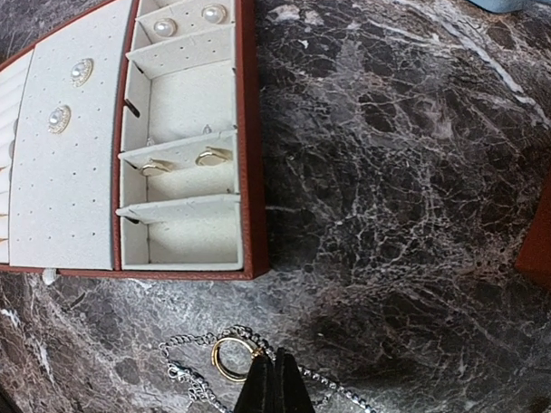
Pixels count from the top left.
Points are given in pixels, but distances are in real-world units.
point-to-point distance pixel 279,271–pixel 127,216: 6.7 cm
spatial distance pixel 255,106 to pixel 521,283: 13.7 cm
pixel 48,112 depth (from camera): 13.4 cm
estimated depth of pixel 255,106: 12.2 cm
depth of pixel 279,271: 12.4 cm
